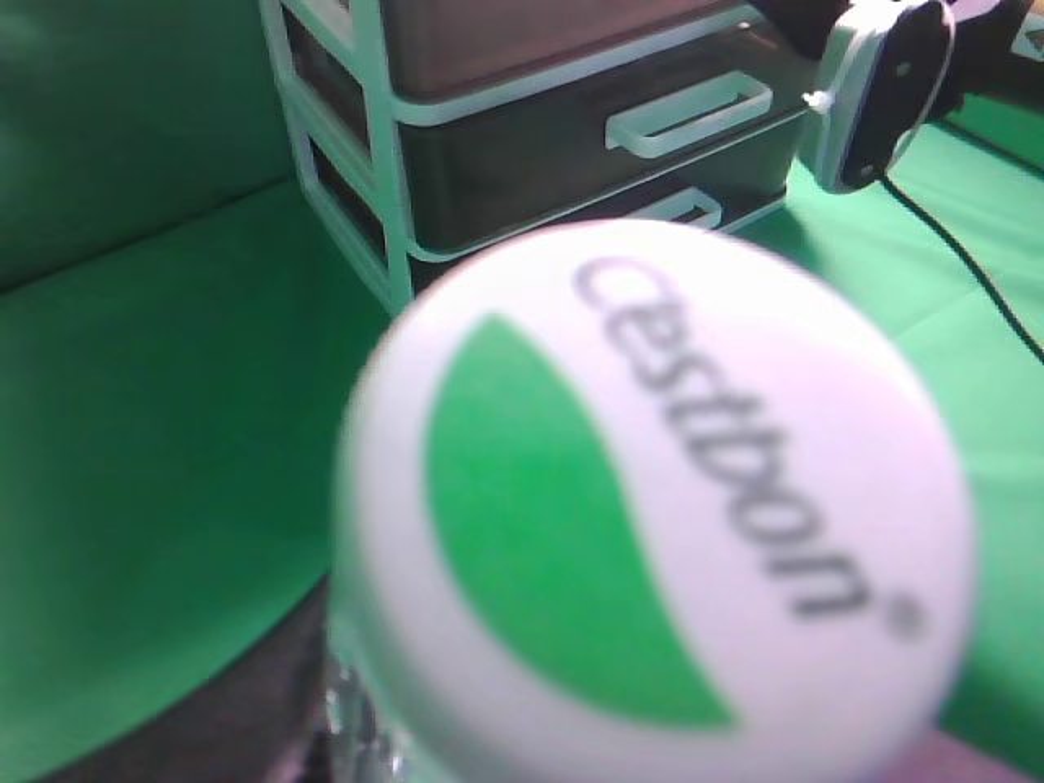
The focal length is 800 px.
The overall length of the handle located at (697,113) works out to 0.11 m.
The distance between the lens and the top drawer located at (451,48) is 0.38 m.
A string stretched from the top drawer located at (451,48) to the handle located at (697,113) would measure 0.18 m.
